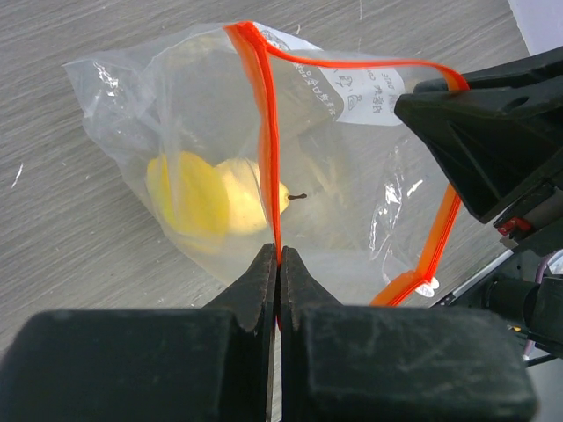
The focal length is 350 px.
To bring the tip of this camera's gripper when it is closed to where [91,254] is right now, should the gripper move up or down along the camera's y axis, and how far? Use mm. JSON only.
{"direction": "down", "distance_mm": 26}

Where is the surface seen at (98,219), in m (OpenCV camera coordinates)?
(-0.187, 0.007, 0.352)

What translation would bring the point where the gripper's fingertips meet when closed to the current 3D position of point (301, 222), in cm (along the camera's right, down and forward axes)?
(2.5, -0.5, 26.3)

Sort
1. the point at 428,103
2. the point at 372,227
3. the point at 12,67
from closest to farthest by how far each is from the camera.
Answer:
the point at 428,103 → the point at 12,67 → the point at 372,227

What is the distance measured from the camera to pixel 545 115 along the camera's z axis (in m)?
0.13

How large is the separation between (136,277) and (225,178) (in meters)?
0.14

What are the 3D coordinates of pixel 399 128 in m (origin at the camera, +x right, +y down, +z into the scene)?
(0.154, -0.109, 0.448)

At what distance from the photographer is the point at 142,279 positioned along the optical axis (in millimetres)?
363

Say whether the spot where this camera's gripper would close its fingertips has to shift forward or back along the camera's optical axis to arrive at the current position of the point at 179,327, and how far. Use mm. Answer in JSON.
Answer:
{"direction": "back", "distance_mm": 116}

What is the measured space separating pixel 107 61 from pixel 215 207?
0.19m

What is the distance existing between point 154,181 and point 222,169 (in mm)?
69

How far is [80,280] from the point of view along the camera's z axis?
346 mm

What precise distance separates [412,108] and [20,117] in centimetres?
36.0

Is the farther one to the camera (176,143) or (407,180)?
(407,180)

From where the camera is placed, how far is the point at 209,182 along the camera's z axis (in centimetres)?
35.1

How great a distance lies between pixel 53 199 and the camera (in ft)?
1.12

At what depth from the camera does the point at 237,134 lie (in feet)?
1.26

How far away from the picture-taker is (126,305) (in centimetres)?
35.8

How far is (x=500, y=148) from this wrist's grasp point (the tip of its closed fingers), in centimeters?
11.1

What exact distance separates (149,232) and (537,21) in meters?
0.63

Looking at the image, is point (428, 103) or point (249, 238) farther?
point (249, 238)

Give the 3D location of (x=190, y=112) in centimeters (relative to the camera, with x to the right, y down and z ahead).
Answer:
(-9.9, -10.8, 37.3)

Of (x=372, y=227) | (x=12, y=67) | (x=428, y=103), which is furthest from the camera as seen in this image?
(x=372, y=227)

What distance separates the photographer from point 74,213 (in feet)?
1.13

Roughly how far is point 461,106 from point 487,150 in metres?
0.03

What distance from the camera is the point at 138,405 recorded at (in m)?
0.03

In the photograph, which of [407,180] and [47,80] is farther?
[407,180]
